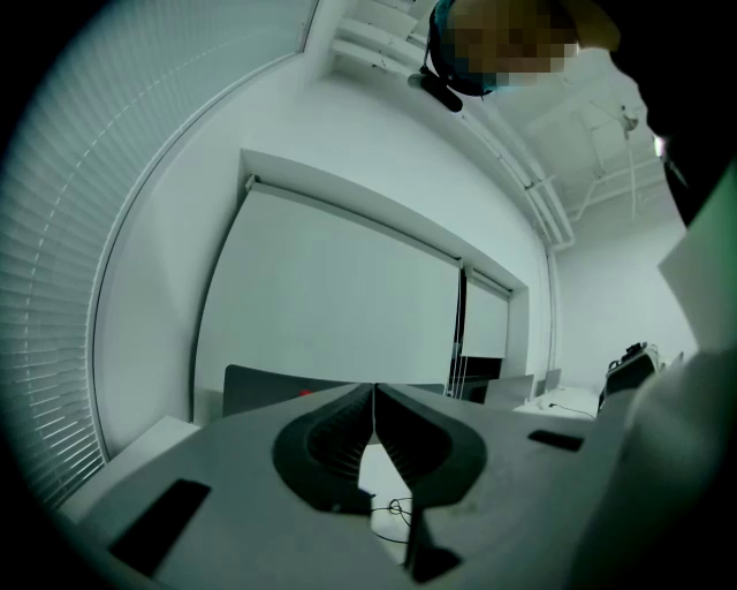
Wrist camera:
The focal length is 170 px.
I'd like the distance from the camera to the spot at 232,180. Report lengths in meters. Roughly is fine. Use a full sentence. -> From the viewpoint of this photo, the spot at 232,180 is 0.52 m away.
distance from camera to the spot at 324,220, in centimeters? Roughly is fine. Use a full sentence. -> The spot at 324,220 has a depth from the camera of 74 cm.
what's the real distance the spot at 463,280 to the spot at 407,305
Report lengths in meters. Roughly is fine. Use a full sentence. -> The distance from the spot at 463,280 to the spot at 407,305 is 0.59 m.
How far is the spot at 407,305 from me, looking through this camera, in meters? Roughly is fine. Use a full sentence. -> Along the camera's viewing axis, the spot at 407,305 is 0.85 m out.
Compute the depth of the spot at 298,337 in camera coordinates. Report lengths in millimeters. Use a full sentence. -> The depth of the spot at 298,337 is 643 mm.
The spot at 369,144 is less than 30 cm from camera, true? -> no
